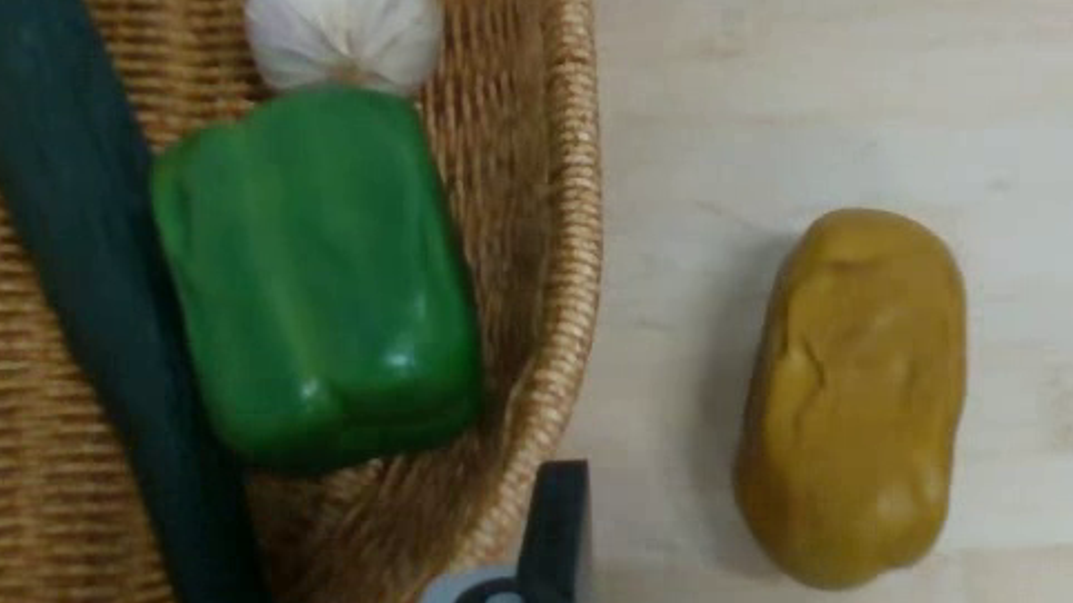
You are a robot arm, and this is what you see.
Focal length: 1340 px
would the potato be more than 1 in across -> yes
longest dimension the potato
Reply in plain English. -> It's about 3.6 in long.
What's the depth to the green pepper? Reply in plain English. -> Its depth is about 11.5 in.
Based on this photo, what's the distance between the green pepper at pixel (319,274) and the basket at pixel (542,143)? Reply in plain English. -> Around 2.6 in, point to point.
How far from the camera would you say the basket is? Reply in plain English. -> It's roughly 12.8 in from the lens.
